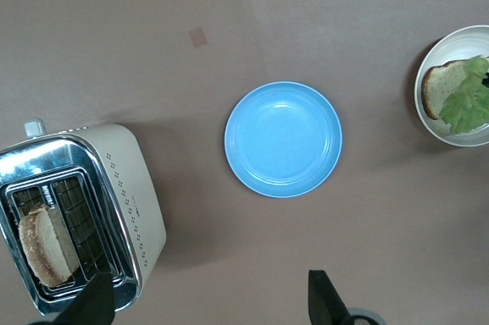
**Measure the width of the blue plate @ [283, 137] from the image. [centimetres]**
19.8 cm

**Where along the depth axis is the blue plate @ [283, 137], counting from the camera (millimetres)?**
567 mm

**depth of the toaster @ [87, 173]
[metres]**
0.404 m

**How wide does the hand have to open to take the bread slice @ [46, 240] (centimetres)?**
5.5 cm

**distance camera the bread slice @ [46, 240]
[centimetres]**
38.6 cm

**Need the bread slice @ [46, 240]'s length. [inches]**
3.9 in

